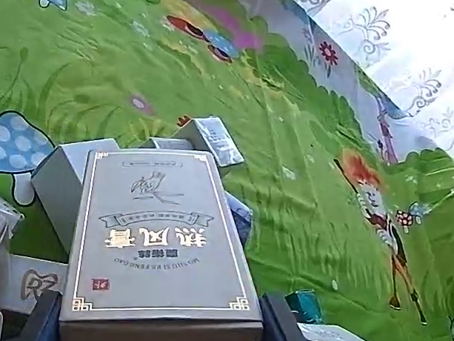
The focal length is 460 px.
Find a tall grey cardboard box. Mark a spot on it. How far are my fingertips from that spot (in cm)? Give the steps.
Where the fingertips would meet: pixel (158, 301), depth ≈ 13.1 cm
Tall grey cardboard box: pixel (161, 319), depth ≈ 10.7 cm
Ahead = object depth - fingertip depth = 10.7 - 13.1 = -2.4 cm
Right of the fingertips ≈ 0.1 cm
Down from the fingertips ≈ -0.2 cm
Straight-line distance = sqrt(ahead^2 + right^2 + down^2) = sqrt((-2.4)^2 + 0.1^2 + (-0.2)^2) = 2.4 cm
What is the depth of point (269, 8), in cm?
64.3
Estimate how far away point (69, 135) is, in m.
0.29
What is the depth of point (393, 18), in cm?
72.7
